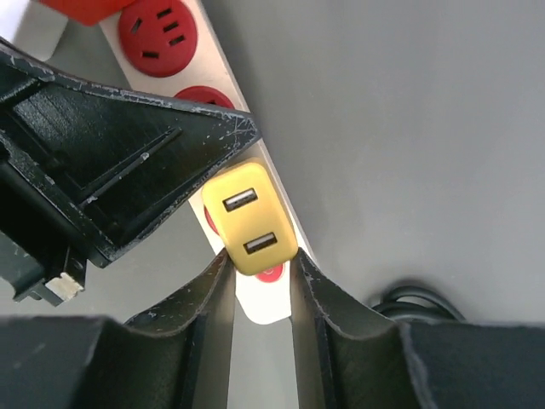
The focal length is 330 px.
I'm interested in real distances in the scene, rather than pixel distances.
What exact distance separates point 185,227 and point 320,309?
0.541ft

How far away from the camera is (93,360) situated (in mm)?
32

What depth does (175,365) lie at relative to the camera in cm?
5.2

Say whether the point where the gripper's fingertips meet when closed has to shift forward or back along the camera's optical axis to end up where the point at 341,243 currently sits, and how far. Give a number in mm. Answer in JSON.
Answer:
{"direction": "forward", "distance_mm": 81}

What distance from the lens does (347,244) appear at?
230mm

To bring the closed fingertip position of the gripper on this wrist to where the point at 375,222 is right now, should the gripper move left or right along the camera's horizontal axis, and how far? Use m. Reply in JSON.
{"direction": "right", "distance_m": 0.073}

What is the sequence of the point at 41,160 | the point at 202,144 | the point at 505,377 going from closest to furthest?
the point at 505,377
the point at 41,160
the point at 202,144

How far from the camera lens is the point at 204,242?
0.23 m

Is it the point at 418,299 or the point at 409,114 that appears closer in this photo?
the point at 409,114

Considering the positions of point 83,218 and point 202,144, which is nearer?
point 83,218

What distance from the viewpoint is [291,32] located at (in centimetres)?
18.8

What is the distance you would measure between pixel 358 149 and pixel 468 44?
0.274 feet

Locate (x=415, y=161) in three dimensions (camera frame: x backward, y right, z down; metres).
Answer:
(-0.210, 0.091, -0.029)

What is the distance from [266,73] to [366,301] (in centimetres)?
17.1

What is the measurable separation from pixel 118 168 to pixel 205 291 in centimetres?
6.4

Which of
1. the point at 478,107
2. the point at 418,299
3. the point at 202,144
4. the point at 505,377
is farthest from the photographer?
the point at 418,299

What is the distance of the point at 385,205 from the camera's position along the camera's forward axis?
220mm

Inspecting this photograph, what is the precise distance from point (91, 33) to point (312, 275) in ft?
0.62

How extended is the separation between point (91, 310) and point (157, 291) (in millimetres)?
56

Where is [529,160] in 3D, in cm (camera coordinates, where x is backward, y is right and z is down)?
(-20.8, 16.2, -2.9)

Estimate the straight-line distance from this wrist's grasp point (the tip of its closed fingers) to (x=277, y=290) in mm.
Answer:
56

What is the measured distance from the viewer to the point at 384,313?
0.753 ft

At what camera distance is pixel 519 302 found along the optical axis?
242mm

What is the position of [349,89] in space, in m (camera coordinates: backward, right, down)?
(-0.197, 0.046, -0.070)

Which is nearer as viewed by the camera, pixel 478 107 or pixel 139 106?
pixel 139 106

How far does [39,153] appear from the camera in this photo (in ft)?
0.36

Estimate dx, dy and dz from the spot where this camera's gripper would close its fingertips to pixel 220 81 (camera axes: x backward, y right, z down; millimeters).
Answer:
(-12, -22, -81)
